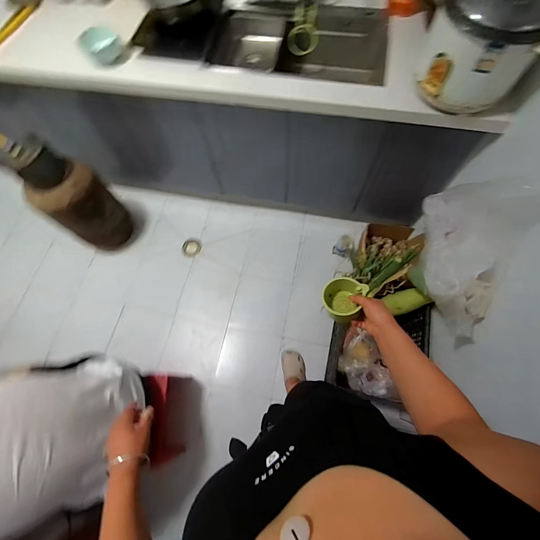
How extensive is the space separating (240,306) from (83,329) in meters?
0.878

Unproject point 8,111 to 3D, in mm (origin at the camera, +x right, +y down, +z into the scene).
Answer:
(-1359, -825, 1455)

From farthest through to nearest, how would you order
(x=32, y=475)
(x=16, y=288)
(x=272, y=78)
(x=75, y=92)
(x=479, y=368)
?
1. (x=16, y=288)
2. (x=75, y=92)
3. (x=272, y=78)
4. (x=479, y=368)
5. (x=32, y=475)

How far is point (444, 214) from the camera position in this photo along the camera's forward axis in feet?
2.908

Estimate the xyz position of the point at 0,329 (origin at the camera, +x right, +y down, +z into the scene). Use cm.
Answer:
(-154.0, 34.0, 160.0)

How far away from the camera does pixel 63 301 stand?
1629 millimetres

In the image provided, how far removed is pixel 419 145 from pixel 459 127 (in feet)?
0.541

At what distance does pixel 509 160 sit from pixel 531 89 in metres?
0.197

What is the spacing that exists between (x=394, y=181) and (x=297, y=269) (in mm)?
674

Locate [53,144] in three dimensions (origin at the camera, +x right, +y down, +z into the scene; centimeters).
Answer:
(-123.3, -71.7, 159.8)

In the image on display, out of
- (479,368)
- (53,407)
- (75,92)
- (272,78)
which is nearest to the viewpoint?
(53,407)

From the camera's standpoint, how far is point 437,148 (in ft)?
3.733

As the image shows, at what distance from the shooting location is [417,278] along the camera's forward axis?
103.0 cm

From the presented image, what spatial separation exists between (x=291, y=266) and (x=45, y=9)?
5.329 feet

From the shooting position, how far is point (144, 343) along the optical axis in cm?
148.7

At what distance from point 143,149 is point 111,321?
1.030 m

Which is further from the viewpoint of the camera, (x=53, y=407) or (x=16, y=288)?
(x=16, y=288)

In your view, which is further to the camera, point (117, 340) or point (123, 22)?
point (117, 340)

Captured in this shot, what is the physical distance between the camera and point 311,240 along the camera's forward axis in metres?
1.670

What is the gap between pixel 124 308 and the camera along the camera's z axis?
5.247 ft

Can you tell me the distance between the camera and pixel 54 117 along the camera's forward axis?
152.7cm

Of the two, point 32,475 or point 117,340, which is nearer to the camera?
point 32,475

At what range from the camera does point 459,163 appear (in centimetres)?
112.0
